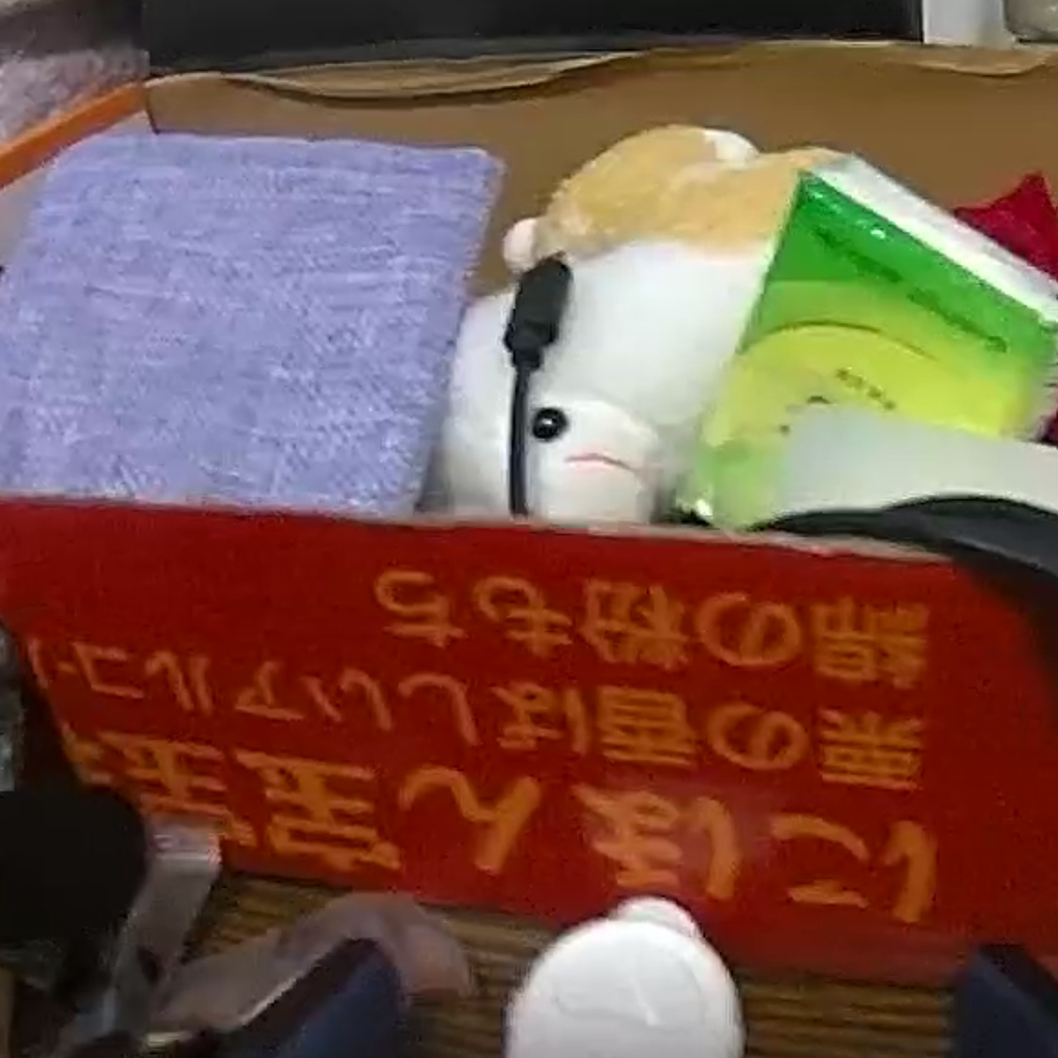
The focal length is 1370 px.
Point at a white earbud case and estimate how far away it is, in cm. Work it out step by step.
Position in the image: (624, 1022)
Endpoints: (511, 995), (745, 1034)
Apparent size = sqrt((745 - 511)^2 + (1034 - 995)^2) = 237 px
Real size: about 2.9 cm
Distance = focal length * real size / apparent size = 1370 * 2.9 / 237 = 16.8 cm
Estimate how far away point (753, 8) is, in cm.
37.0
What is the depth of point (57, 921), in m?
0.134
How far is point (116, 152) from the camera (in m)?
0.257
